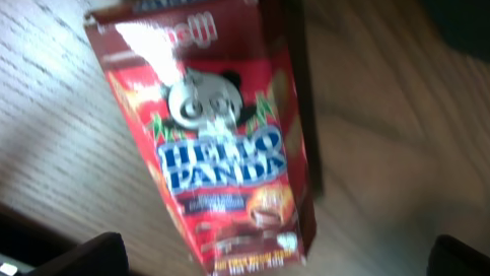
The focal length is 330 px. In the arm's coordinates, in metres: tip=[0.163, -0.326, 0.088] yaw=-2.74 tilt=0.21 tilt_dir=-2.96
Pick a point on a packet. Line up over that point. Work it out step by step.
Packet: pixel (189, 44)
Spot straight below the gripper: (246, 151)
Offset right in the image ≈ -0.019 m
Offset up in the image ≈ 0.047 m
Image right, in the arm's axes = (cos(yaw), sin(yaw)) = (cos(-2.74), sin(-2.74)) = (-0.920, -0.391)
Image up, in the arm's axes = (-sin(yaw), cos(yaw)) = (0.391, -0.920)
Move = offset right × image right + offset up × image up = -0.019 × (-0.920, -0.391) + 0.047 × (0.391, -0.920) = (0.036, -0.036) m
Goal = tip + move = (0.163, -0.326) + (0.036, -0.036) = (0.199, -0.362) m
Distance to move = √(0.036² + (-0.036)²) = 0.051 m
Lined up to begin with (within 0.02 m)? 0.051 ≥ 0.02, so no
